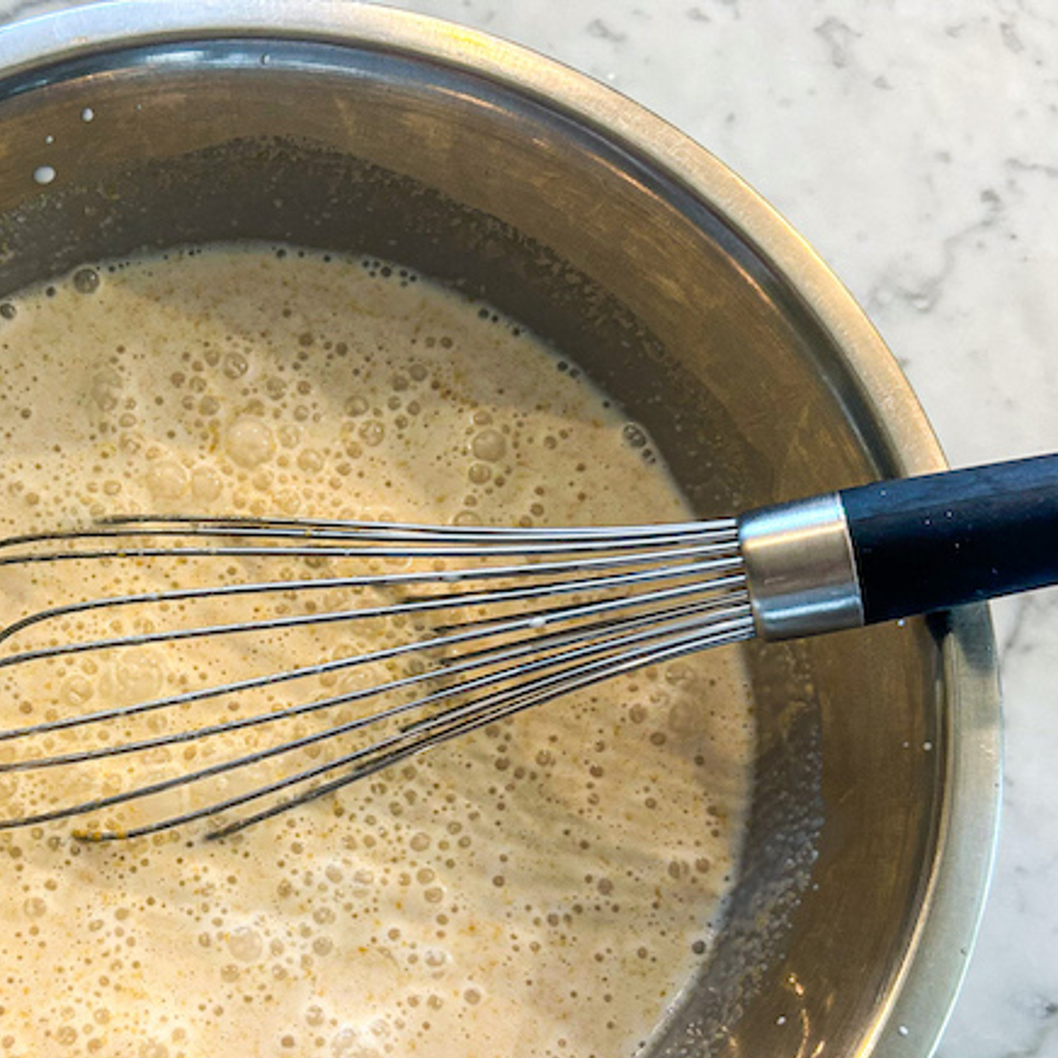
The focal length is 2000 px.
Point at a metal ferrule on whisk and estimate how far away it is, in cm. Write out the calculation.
Pixel: (801, 569)
Edges: (792, 503), (811, 634)
Span in pixels = √((811 − 792)² + (634 − 503)²) = 132 px
Actual span ≈ 2.3 cm
Distance = focal length × actual span ÷ span in pixels = 2000 × 2.3 ÷ 132 = 34.8 cm
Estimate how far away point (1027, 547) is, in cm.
33.5
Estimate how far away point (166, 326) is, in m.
0.44
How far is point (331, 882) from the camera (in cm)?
41.5
